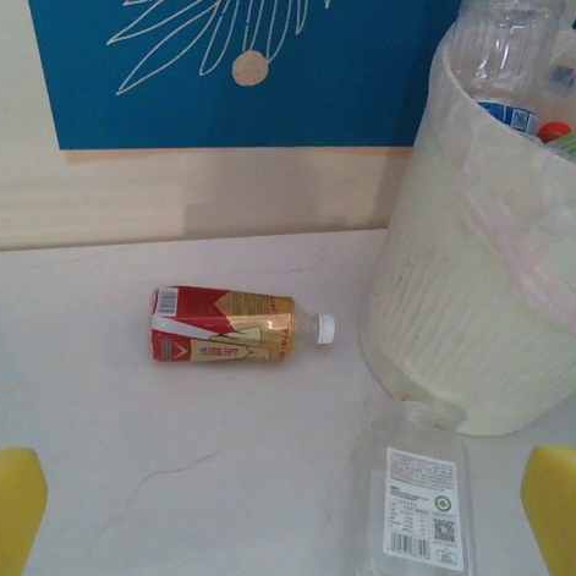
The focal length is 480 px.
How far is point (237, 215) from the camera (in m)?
0.61
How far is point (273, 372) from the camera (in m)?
0.49
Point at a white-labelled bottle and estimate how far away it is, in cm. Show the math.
Position in the image: (416, 502)
Opposite edges: (368, 494), (468, 494)
Span in the image = 468 - 368 = 100 px
Actual span ~ 8.2 cm
Depth = focal length * actual span / span in the image = 480 * 8.2 / 100 = 39.4 cm
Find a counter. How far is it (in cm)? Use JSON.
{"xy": [69, 405], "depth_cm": 43.8}
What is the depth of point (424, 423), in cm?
43.4
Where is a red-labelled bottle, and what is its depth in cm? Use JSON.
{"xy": [232, 325], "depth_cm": 45.2}
